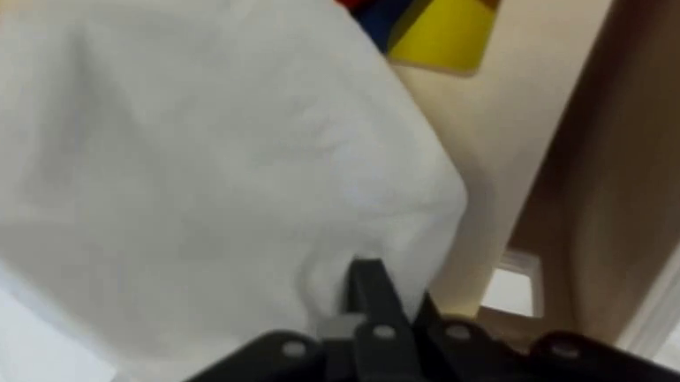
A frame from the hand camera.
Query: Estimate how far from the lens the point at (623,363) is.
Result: Around 12.1 cm.
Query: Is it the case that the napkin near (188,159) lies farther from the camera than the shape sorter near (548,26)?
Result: Yes.
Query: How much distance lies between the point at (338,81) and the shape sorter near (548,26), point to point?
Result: Around 4.9 cm.
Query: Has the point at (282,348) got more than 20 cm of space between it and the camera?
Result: No.
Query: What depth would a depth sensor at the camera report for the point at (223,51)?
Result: Around 16.3 cm.
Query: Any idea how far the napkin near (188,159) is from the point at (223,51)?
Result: Around 2.9 cm.
